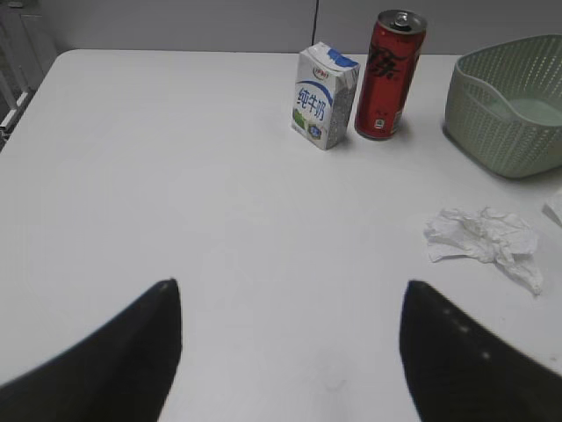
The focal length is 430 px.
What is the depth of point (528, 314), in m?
0.378
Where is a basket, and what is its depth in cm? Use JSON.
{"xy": [504, 100], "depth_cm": 43.9}
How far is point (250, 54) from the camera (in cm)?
67.5
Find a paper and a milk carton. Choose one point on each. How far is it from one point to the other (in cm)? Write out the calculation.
Paper: at (494, 236), depth ≈ 42.2 cm
Milk carton: at (327, 75), depth ≈ 44.8 cm
Offset across the image ≈ 22.9 cm
Depth offset = 44.8 − 42.2 = 2.6 cm
Distance = √(offset across the image² + depth offset²) = √(22.9² + 2.6²) = 23.0 cm
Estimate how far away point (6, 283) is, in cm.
37.1
